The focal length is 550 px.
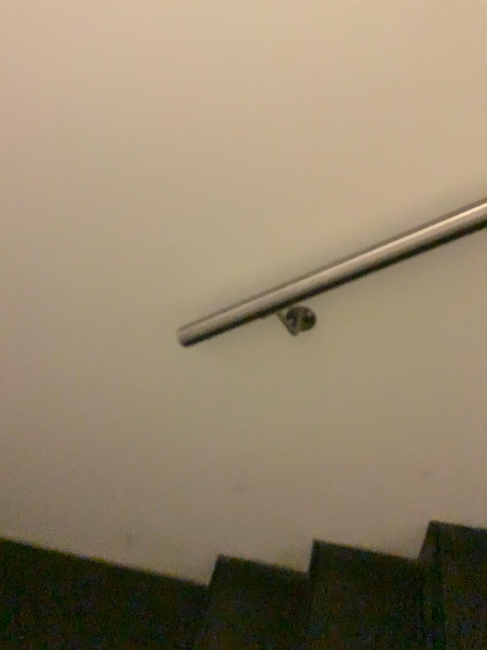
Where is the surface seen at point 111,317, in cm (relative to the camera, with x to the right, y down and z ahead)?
(-28, 0, 117)

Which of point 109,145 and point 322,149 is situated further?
point 109,145

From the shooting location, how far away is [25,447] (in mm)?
1496

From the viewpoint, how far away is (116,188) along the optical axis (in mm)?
993

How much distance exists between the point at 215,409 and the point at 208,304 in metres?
0.28

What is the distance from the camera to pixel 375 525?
137 centimetres

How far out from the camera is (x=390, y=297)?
3.27ft

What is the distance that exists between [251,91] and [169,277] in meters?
0.39

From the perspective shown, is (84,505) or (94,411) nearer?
(94,411)

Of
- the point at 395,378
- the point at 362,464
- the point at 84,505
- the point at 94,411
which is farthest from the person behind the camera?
the point at 84,505

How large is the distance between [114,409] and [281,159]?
745mm

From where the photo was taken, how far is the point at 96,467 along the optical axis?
4.85 ft

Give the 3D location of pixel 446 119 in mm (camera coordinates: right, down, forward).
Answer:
(301, -293, 808)

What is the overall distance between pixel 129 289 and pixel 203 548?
0.88 metres

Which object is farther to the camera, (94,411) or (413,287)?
(94,411)

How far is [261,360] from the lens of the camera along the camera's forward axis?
115 cm

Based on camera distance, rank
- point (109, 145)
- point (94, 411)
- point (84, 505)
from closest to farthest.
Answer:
point (109, 145)
point (94, 411)
point (84, 505)

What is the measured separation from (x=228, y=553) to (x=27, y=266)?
39.0 inches

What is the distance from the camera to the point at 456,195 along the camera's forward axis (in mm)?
869

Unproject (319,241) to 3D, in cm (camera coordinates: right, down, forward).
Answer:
(14, -14, 97)

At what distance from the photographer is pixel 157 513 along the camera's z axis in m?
1.54

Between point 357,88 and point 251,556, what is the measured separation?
1.27m

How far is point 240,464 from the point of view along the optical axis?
1.35 meters
